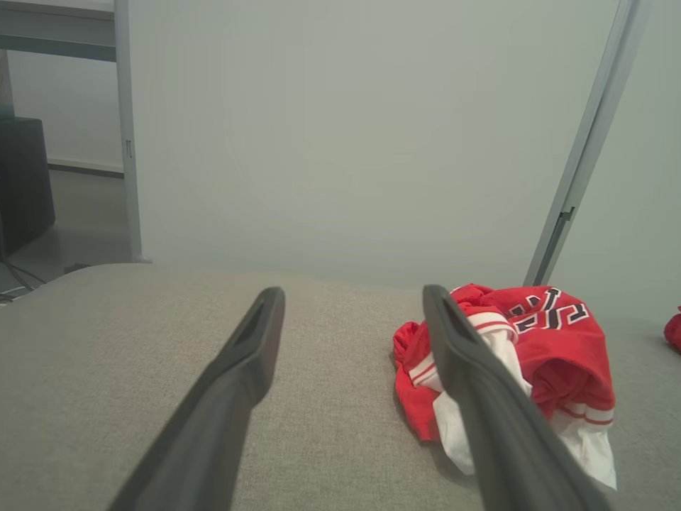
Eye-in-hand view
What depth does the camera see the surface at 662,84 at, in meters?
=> about 0.699 m
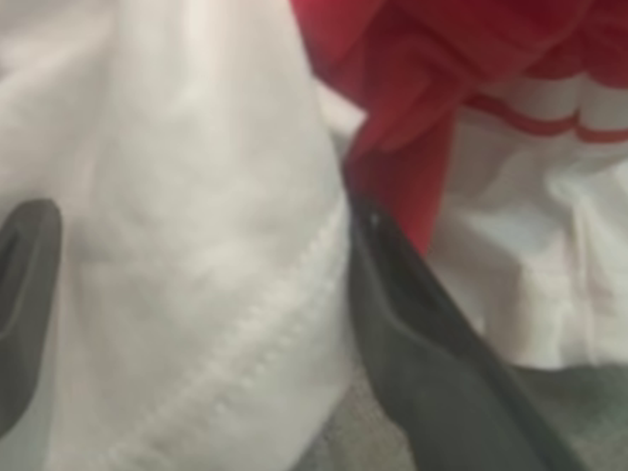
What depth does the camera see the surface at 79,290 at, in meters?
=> about 0.090 m
